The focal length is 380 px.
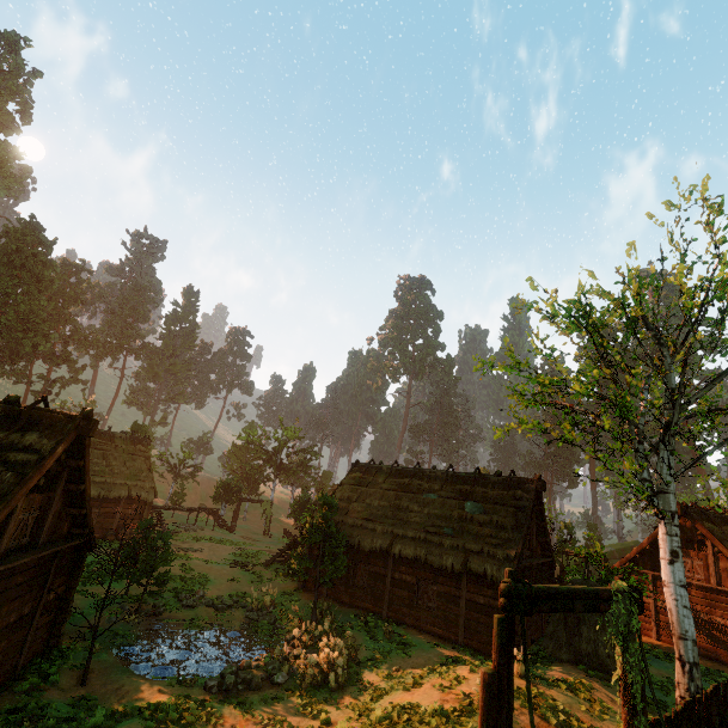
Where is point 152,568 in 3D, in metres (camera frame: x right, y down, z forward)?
(-9.82, 9.51, 17.40)

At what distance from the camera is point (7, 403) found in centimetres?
1142

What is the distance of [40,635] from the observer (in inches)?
489

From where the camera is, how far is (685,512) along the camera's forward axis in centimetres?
2304

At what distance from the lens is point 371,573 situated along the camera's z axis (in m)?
20.3

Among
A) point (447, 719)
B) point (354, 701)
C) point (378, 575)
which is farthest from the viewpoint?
point (378, 575)

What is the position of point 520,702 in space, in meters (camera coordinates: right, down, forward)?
(4.26, 9.23, 10.28)

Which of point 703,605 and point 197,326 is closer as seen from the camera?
point 703,605

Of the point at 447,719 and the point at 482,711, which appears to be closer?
the point at 482,711

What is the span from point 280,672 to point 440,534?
9.33m

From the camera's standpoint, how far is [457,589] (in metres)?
17.6

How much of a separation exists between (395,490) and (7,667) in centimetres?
1793

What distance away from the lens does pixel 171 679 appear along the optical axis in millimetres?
12735

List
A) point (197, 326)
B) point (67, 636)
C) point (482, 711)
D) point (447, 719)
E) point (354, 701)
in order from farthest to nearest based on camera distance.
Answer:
point (197, 326) > point (67, 636) > point (354, 701) > point (447, 719) > point (482, 711)

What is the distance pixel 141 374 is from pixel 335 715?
67983 millimetres

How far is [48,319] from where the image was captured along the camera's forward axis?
50628mm

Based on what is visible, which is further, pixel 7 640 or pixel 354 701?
pixel 354 701

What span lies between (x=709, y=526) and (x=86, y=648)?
3141 cm

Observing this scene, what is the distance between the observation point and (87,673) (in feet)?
39.2

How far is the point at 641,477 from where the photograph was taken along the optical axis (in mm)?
13911

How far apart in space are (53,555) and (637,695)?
1613 cm

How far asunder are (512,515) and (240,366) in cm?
6877

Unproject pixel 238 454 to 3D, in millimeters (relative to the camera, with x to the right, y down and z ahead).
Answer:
(-20038, 14581, 60410)
